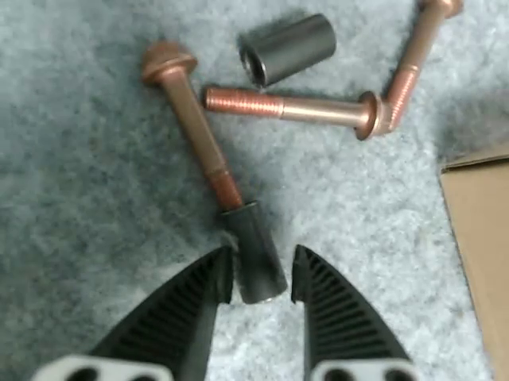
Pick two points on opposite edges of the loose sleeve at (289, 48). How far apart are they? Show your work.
Actual size ≈ 3.6 cm
Edges: (242, 64), (334, 33)
Size in the image = √((334 - 242)² + (64 - 33)²) = 97 px
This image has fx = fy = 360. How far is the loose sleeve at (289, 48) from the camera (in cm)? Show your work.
Distance = focal length × actual size / size in the image = 360 × 3.6 / 97 = 13.4 cm
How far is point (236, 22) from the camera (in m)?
0.135
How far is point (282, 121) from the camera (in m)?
0.140
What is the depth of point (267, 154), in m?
0.137
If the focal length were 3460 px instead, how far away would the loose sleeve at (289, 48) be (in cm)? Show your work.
Distance = focal length × actual size / size in the image = 3460 × 3.6 / 97 = 128.4 cm
